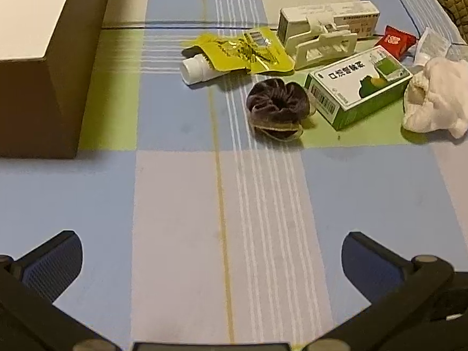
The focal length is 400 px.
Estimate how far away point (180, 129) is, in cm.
36.6
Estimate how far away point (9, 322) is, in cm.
6.8
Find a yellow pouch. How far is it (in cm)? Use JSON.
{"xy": [234, 55], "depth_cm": 40.2}
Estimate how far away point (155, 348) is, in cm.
6.0
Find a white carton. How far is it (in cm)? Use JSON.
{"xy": [357, 14], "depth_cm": 43.8}
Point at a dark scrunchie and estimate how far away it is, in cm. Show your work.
Position in the image: (277, 112)
Opposite edges: (245, 101), (309, 116)
Size in pixels = √((309 − 245)² + (116 − 101)²) = 66 px
Physical size ≈ 6.0 cm
Depth = focal length × physical size / size in pixels = 400 × 6.0 / 66 = 36.4 cm
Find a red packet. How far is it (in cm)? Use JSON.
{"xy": [398, 42], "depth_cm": 43.7}
